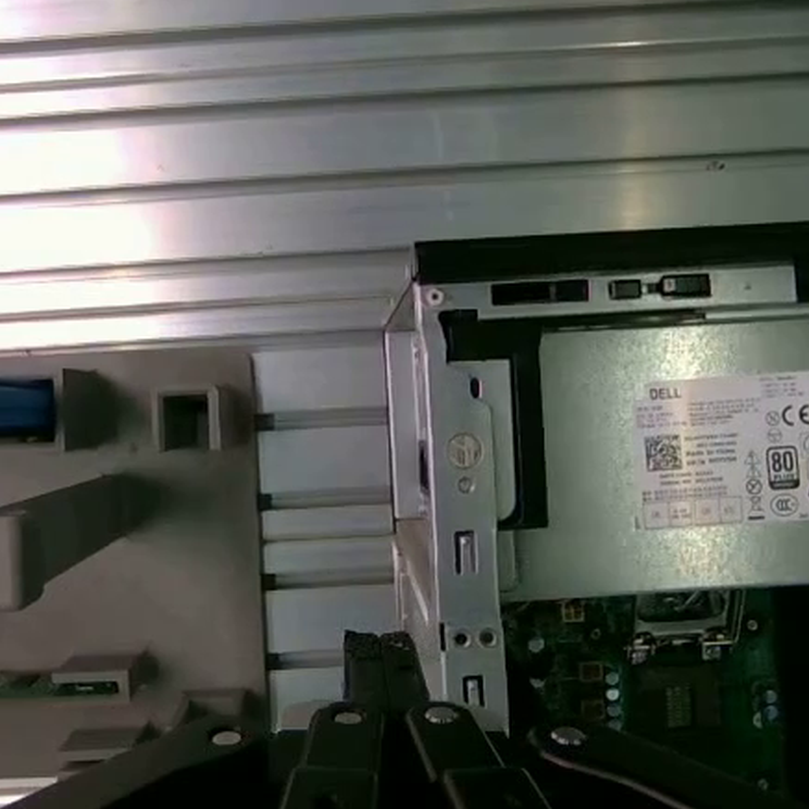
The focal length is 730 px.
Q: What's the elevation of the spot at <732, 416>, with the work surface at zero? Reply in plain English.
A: Measured up from the work surface, the spot at <732, 416> is at 0.155 m.
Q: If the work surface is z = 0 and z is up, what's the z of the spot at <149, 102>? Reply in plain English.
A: Relative to the work surface, the height of the spot at <149, 102> is 0.000 m.
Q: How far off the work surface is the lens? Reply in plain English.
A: The camera is 0.364 m above the work surface.
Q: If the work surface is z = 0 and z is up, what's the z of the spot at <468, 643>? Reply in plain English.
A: The spot at <468, 643> is 0.170 m above the work surface.
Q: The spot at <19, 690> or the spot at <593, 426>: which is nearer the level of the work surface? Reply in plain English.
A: The one that's lower is the spot at <19, 690>.
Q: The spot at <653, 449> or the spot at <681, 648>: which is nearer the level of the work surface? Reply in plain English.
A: Of the spot at <653, 449> and the spot at <681, 648>, the spot at <681, 648> is lower.
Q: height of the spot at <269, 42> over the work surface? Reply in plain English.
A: The spot at <269, 42> is 0.000 m above the work surface.
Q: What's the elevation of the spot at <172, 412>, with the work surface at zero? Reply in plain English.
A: Measured up from the work surface, the spot at <172, 412> is at 0.030 m.
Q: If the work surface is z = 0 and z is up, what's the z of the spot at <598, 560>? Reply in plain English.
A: Measured up from the work surface, the spot at <598, 560> is at 0.155 m.
